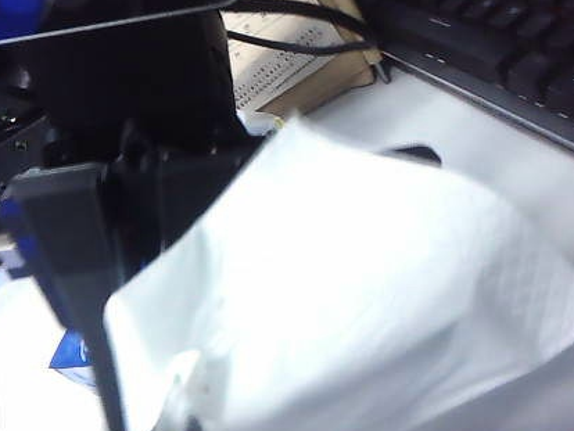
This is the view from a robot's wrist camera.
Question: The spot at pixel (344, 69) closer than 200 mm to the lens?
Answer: no

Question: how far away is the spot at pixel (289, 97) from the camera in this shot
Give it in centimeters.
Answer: 40.3 cm

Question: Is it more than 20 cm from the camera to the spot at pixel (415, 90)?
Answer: yes

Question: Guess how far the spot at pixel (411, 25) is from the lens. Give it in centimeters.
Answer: 35.0 cm

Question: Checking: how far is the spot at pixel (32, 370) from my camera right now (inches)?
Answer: 16.6 in

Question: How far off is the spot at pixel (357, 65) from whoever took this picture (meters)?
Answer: 0.393 m

